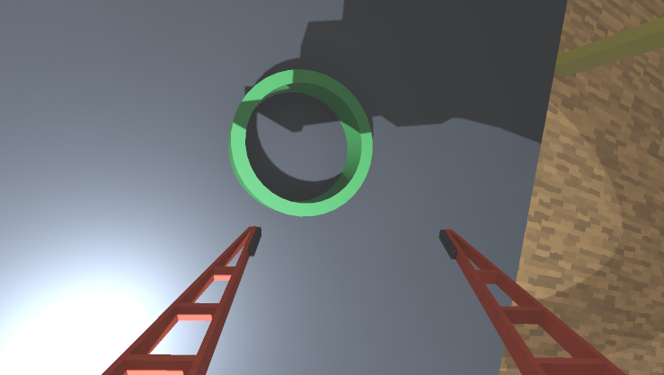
- camera-to-surface at 482,19 distance: 0.290 m
- nearest to cam (the surface at 372,125|the surface at 196,156): the surface at 196,156
- the surface at 441,184 depth estimate: 0.276 m
- range to the surface at 647,279: 1.743 m
